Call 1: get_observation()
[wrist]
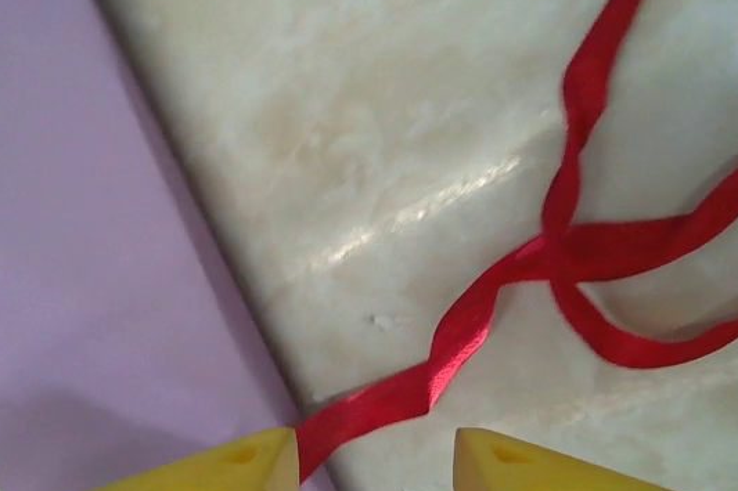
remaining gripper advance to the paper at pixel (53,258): 146 millimeters
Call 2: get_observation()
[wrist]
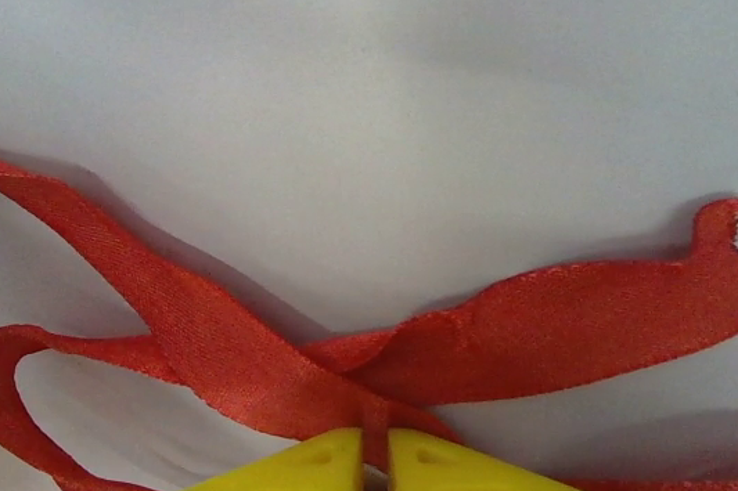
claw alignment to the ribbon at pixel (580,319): Right: 30 millimeters; up: 29 millimeters
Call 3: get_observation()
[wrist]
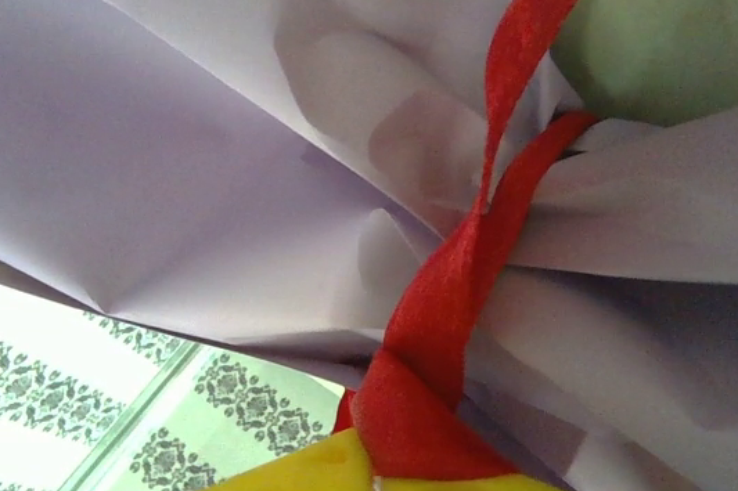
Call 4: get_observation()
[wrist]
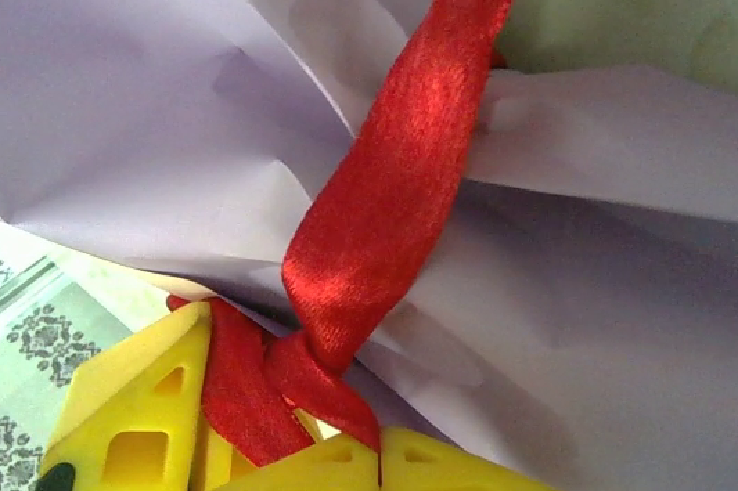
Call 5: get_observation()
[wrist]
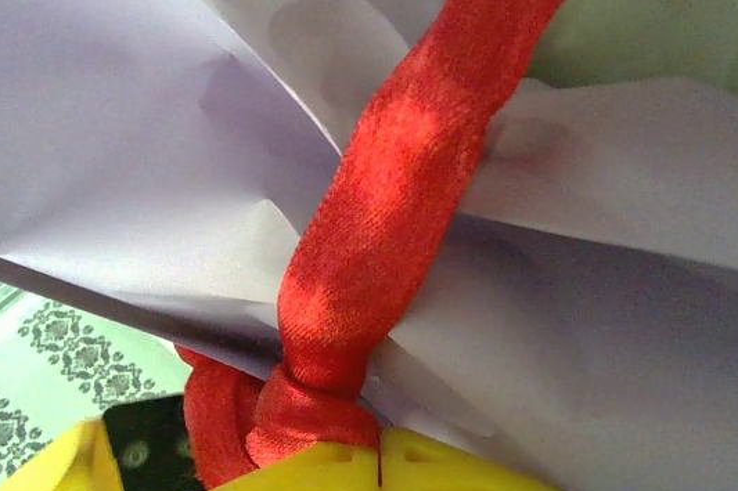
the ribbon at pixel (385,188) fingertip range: 52 millimeters
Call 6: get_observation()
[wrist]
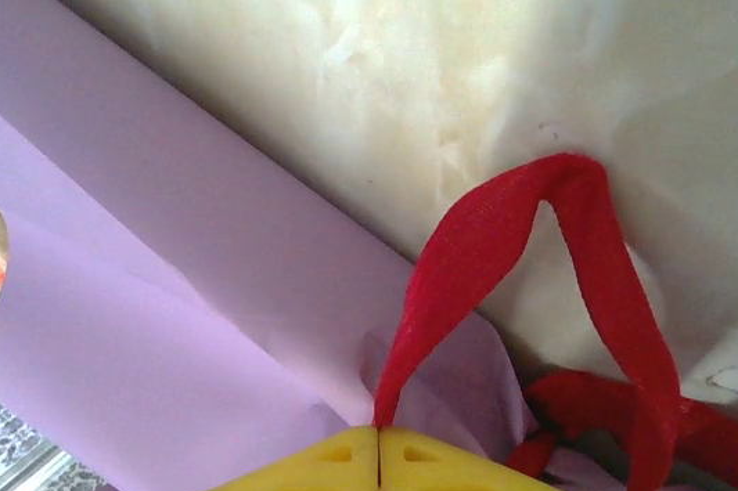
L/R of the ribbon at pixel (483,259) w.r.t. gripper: Right
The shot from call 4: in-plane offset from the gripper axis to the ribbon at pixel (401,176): Right: 3 millimeters; up: 49 millimeters
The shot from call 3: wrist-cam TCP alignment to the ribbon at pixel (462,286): Right: 12 millimeters; up: 35 millimeters
